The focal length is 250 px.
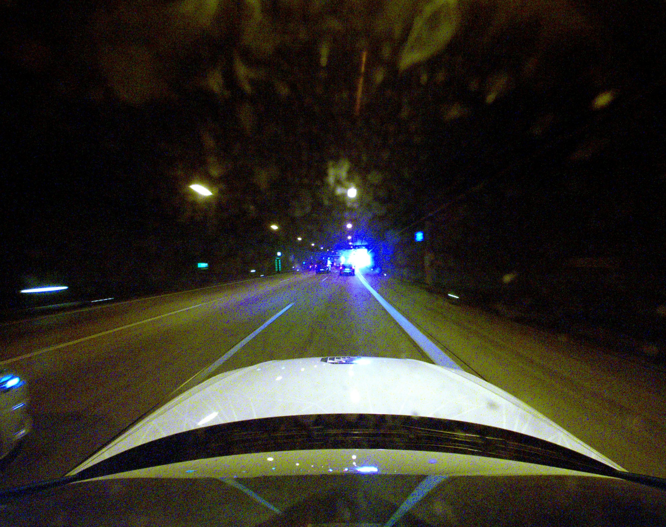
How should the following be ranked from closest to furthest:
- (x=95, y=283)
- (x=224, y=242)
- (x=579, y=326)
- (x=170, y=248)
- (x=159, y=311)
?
(x=579, y=326), (x=159, y=311), (x=95, y=283), (x=170, y=248), (x=224, y=242)

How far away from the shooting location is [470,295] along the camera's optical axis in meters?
9.78

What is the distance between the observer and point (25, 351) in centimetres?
465

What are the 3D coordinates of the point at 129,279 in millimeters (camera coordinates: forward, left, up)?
(12583, 10514, -849)

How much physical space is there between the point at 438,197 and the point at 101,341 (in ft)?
40.7

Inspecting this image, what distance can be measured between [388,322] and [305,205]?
10.7 meters

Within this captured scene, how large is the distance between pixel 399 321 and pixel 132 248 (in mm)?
14039

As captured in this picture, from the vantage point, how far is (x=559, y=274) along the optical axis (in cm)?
602

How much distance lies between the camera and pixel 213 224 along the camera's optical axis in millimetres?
19215

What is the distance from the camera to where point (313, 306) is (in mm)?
8751

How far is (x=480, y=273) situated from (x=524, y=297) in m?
2.34

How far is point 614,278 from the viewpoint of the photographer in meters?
4.81

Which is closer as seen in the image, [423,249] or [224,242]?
[423,249]

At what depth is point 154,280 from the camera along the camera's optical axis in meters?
14.2

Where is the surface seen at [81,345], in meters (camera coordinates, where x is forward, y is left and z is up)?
(4.86, 5.01, -1.61)

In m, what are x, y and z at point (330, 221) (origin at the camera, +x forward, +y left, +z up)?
(21.72, 0.65, 3.46)

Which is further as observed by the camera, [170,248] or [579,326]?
[170,248]

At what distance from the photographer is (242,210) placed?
50.6 feet

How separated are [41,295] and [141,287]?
4.40 metres

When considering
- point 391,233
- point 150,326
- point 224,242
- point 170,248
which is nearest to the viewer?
point 150,326

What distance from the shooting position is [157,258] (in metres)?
14.5

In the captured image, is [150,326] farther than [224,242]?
No

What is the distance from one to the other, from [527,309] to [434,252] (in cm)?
778
